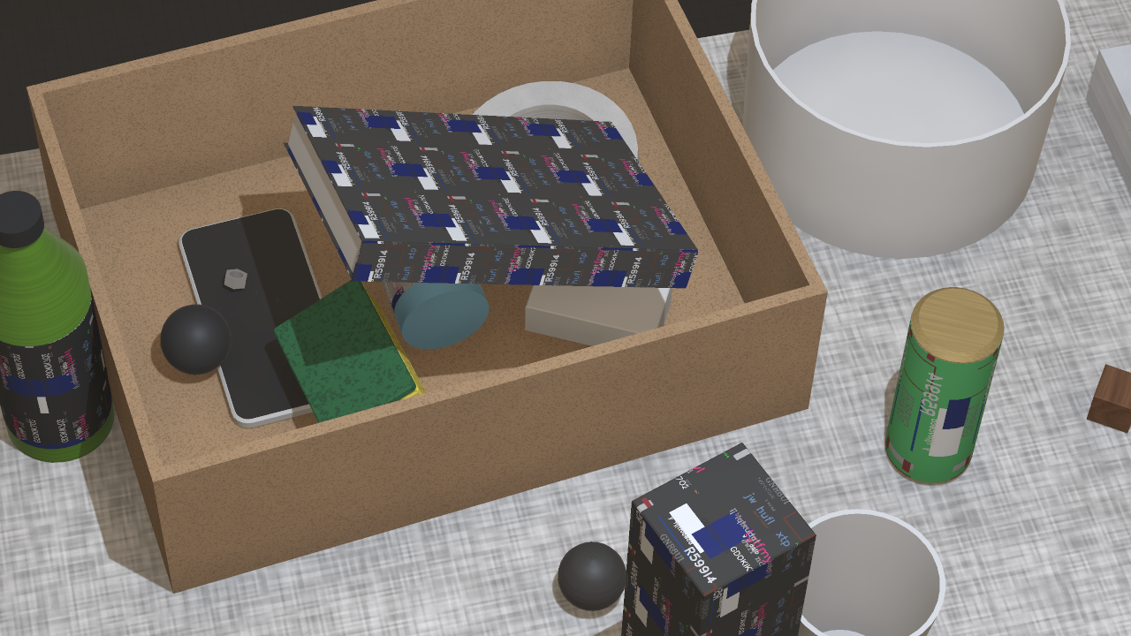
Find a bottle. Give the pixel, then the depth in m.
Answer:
(48, 341), 1.540 m

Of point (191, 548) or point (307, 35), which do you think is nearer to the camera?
point (191, 548)

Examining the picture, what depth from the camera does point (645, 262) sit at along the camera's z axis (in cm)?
155.6

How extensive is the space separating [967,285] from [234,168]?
0.477m

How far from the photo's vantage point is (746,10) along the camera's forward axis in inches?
121.60

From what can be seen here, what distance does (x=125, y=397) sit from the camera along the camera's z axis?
4.991 ft

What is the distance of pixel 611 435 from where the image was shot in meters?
1.616

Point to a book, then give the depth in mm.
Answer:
(486,200), 1550 mm

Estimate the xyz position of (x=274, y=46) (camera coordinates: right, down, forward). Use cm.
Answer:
(-18.0, -16.8, 169.0)

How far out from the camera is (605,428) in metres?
1.609

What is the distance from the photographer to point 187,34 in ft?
10.003

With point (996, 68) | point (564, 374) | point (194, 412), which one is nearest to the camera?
point (564, 374)

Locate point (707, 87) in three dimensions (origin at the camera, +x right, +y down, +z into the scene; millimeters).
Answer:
(87, -141, 1668)

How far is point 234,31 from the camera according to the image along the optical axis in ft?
10.015

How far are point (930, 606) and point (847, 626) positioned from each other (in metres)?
0.096

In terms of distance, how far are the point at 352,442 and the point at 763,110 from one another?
36.6cm

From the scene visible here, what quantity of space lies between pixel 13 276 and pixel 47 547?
0.183 m

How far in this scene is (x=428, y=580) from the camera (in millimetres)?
1595

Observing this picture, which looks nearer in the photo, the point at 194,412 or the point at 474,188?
the point at 474,188
